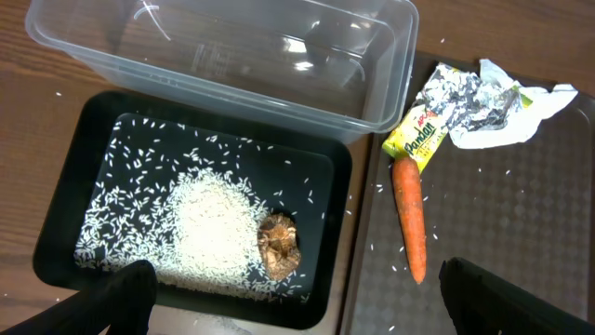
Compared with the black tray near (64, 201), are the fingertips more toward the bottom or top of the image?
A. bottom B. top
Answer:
A
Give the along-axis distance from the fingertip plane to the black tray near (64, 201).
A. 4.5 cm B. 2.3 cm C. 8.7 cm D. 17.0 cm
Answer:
D
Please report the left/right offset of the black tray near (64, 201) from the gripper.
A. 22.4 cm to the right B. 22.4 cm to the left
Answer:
B
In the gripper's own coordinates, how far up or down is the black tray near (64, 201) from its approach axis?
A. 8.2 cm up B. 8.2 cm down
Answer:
B
